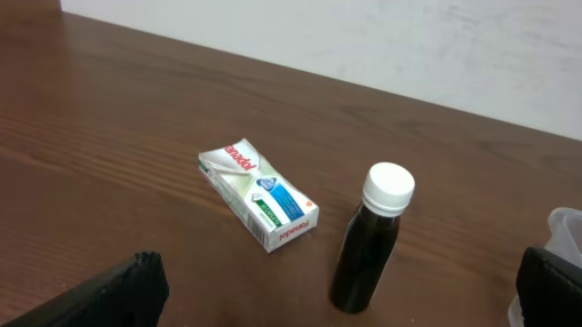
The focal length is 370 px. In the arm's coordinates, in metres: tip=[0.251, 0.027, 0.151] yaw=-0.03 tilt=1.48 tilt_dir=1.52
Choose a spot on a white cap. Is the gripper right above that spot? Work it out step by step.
White cap: pixel (390, 181)
Going straight down, the gripper lands: below the picture
Error right in the picture ≈ 0.047 m
Error up in the picture ≈ 0.112 m
Picture right, in the arm's axes = (cos(yaw), sin(yaw)) = (cos(-0.03), sin(-0.03)) = (1.000, -0.030)
Picture up, in the arm's axes = (-sin(yaw), cos(yaw)) = (0.030, 1.000)
Move = error right * picture right + error up * picture up = 0.047 * (1.000, -0.030) + 0.112 * (0.030, 1.000) = (0.050, 0.111) m
New position = tip + move = (0.251, 0.027) + (0.050, 0.111) = (0.301, 0.138) m
Length of the move = sqrt(0.050^2 + 0.111^2) = 0.122 m
Lined up (within 0.02 m)? 0.122 >= 0.02, so no
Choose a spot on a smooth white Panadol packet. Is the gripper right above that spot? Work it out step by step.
Smooth white Panadol packet: pixel (276, 210)
Going straight down, the gripper lands: below the picture
Error right in the picture ≈ -0.017 m
Error up in the picture ≈ 0.157 m
Picture right, in the arm's axes = (cos(yaw), sin(yaw)) = (cos(-0.03), sin(-0.03)) = (1.000, -0.030)
Picture up, in the arm's axes = (-sin(yaw), cos(yaw)) = (0.030, 1.000)
Move = error right * picture right + error up * picture up = -0.017 * (1.000, -0.030) + 0.157 * (0.030, 1.000) = (-0.012, 0.158) m
New position = tip + move = (0.251, 0.027) + (-0.012, 0.158) = (0.239, 0.185) m
Length of the move = sqrt((-0.012)^2 + 0.158^2) = 0.158 m
Lined up (within 0.02 m)? 0.158 >= 0.02, so no
